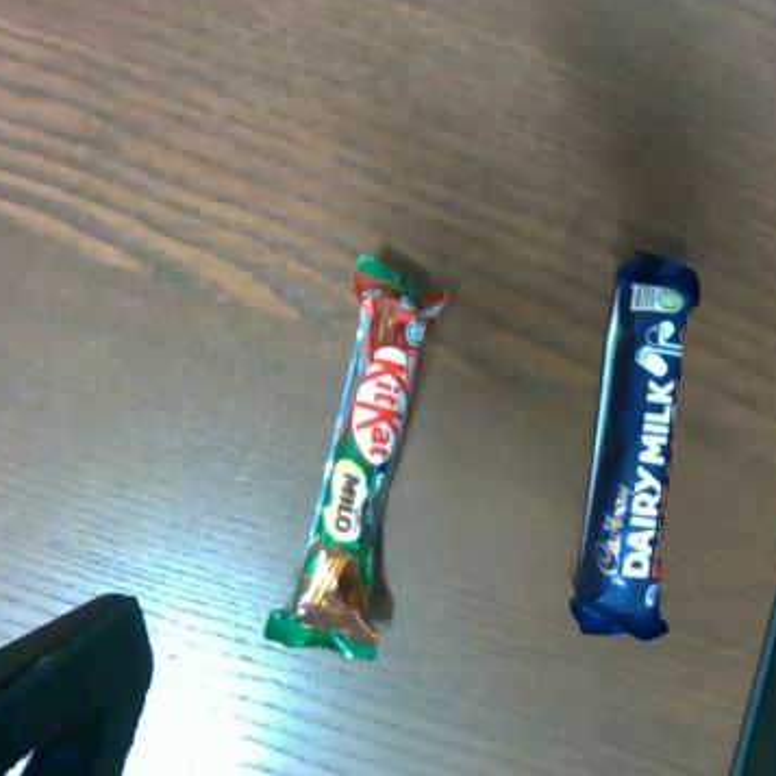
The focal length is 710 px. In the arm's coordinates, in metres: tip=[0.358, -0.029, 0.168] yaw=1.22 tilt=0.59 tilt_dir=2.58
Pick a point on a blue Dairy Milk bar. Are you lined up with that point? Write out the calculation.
Blue Dairy Milk bar: pixel (640, 448)
Spot straight below the gripper: (397, 529)
Gap right in the image ≈ 0.086 m
Gap up in the image ≈ 0.032 m
Image right, in the arm's axes = (cos(yaw), sin(yaw)) = (cos(1.22), sin(1.22)) = (0.344, 0.939)
Image up, in the arm's axes = (-sin(yaw), cos(yaw)) = (-0.939, 0.344)
Move = gap right × image right + gap up × image up = 0.086 × (0.344, 0.939) + 0.032 × (-0.939, 0.344) = (0.000, 0.092) m
Goal = tip + move = (0.358, -0.029) + (0.000, 0.092) = (0.358, 0.063) m
Distance to move = √(0.000² + 0.092²) = 0.092 m
Lined up (within 0.02 m)? 0.092 ≥ 0.02, so no
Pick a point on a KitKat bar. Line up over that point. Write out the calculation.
KitKat bar: pixel (364, 464)
Spot straight below the gripper: (397, 529)
Gap right in the image ≈ -0.013 m
Gap up in the image ≈ 0.025 m
Image right, in the arm's axes = (cos(yaw), sin(yaw)) = (cos(1.22), sin(1.22)) = (0.344, 0.939)
Image up, in the arm's axes = (-sin(yaw), cos(yaw)) = (-0.939, 0.344)
Move = gap right × image right + gap up × image up = -0.013 × (0.344, 0.939) + 0.025 × (-0.939, 0.344) = (-0.028, -0.004) m
Goal = tip + move = (0.358, -0.029) + (-0.028, -0.004) = (0.330, -0.033) m
Distance to move = √((-0.028)² + (-0.004)²) = 0.028 m
Lined up already (within 0.02 m)? 0.028 ≥ 0.02, so no
